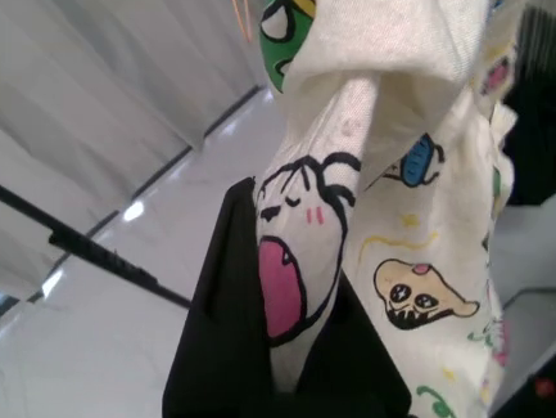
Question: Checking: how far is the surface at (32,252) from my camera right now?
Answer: 159.4 centimeters

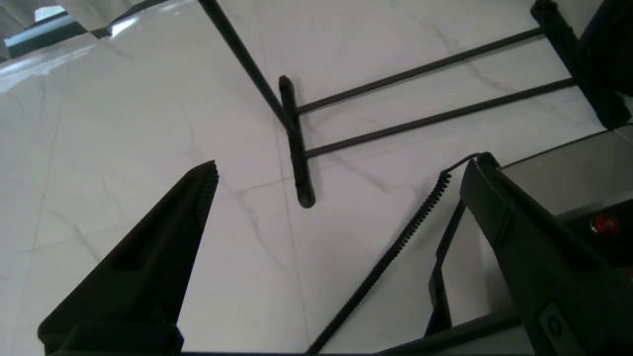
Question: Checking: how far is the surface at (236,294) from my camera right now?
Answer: 75.5 centimeters

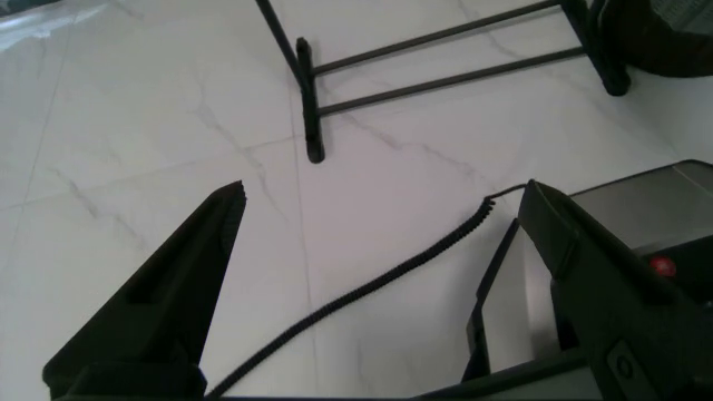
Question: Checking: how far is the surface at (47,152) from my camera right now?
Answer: 107.2 centimeters

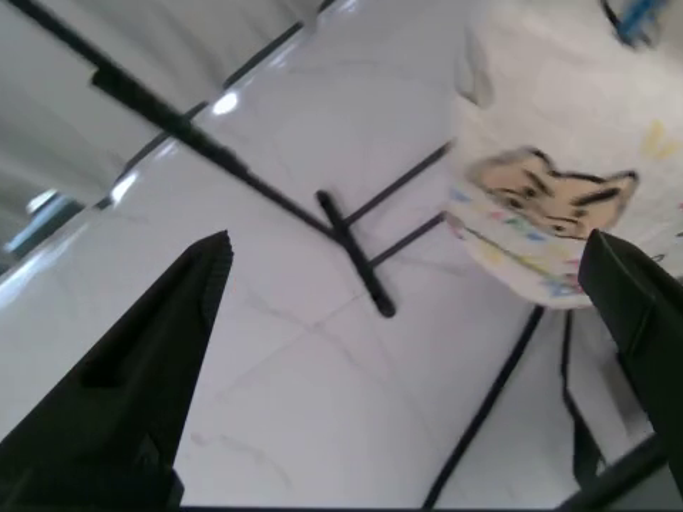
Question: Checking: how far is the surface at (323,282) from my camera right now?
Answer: 121.6 centimeters

